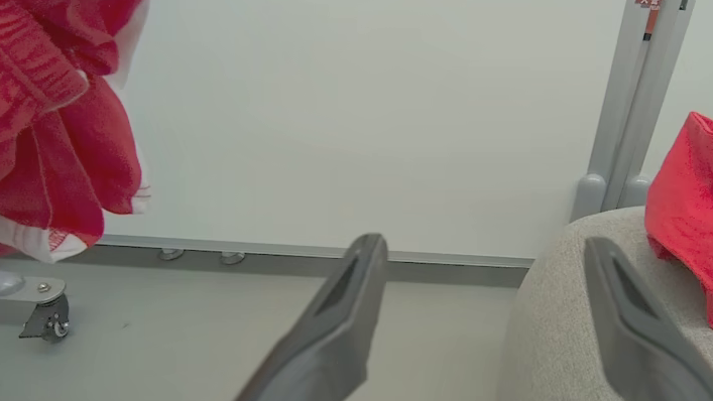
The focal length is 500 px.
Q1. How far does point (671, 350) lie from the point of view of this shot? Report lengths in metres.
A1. 0.065 m

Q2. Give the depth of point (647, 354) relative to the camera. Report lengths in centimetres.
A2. 6.7 cm

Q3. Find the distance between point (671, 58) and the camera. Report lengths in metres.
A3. 0.576 m

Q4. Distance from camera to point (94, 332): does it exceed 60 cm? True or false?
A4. true

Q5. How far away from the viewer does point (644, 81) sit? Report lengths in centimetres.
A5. 59.7 cm

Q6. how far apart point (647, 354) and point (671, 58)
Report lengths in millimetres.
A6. 655 mm

